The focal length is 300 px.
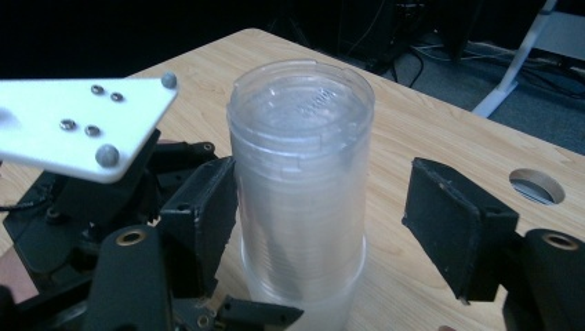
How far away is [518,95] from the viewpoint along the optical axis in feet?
4.85

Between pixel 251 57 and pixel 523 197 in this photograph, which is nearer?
pixel 523 197

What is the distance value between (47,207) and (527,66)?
85.02 inches

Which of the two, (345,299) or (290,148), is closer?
(290,148)

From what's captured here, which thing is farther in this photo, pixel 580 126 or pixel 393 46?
pixel 393 46

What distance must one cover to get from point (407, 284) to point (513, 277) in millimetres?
200

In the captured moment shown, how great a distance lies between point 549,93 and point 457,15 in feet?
1.98

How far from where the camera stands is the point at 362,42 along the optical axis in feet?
4.99

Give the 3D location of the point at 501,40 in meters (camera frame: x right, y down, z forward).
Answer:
(1.272, -0.755, 1.805)

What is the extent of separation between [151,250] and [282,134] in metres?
0.05

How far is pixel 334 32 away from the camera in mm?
1520

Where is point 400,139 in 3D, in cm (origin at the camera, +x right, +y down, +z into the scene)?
(13.4, -3.1, 36.8)

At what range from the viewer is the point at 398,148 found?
358mm

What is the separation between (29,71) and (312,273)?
3.022ft

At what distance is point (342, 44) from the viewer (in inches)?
61.37

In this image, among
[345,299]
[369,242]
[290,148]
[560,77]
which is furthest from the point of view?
[560,77]

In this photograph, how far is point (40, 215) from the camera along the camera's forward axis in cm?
12.5

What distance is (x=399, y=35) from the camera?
169.1 centimetres

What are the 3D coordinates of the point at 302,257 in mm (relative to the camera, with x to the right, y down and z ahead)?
(5, 38, 125)

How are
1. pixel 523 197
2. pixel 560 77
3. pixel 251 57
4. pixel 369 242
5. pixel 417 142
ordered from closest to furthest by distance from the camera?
pixel 369 242
pixel 523 197
pixel 417 142
pixel 251 57
pixel 560 77

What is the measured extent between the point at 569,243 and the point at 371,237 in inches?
8.62

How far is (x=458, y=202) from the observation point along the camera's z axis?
0.241 ft

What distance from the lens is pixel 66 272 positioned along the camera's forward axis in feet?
0.38
